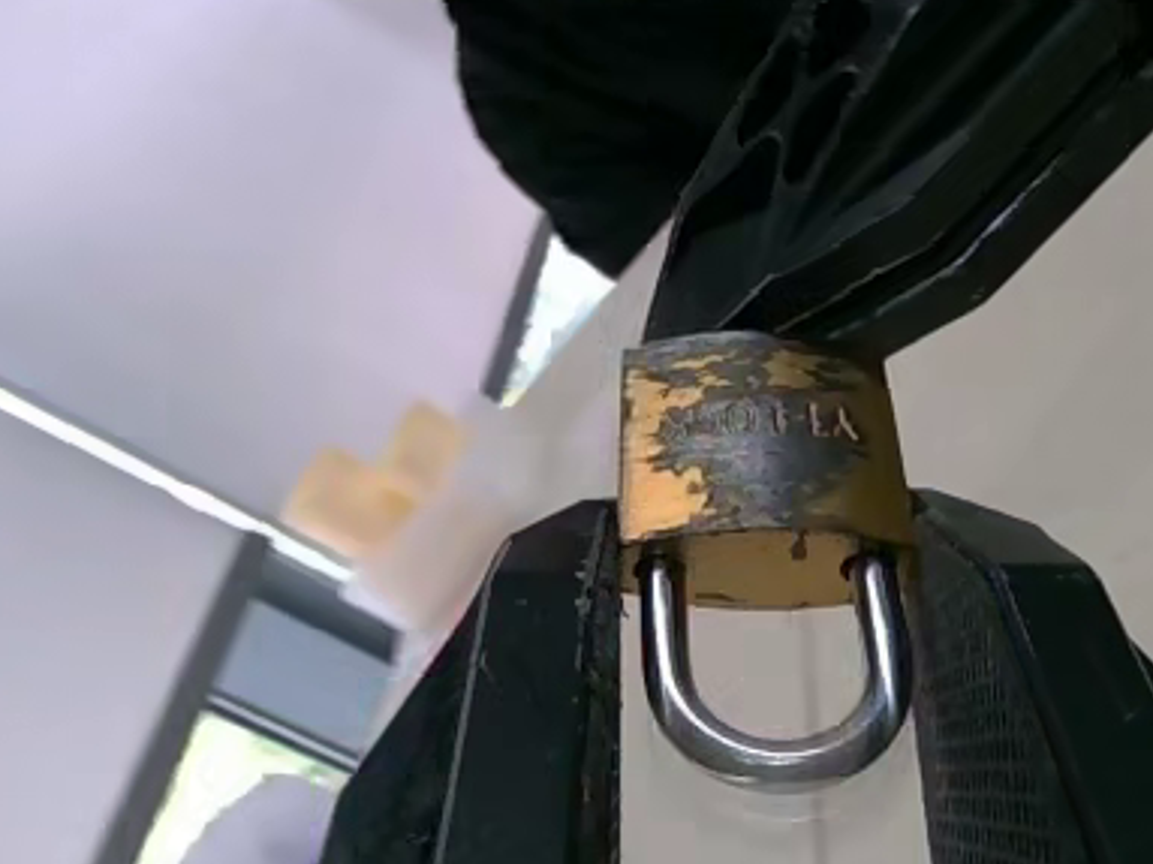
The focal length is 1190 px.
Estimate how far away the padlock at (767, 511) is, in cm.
9.6
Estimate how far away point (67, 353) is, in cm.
95.6
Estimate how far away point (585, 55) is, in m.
0.871
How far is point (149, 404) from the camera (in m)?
0.973
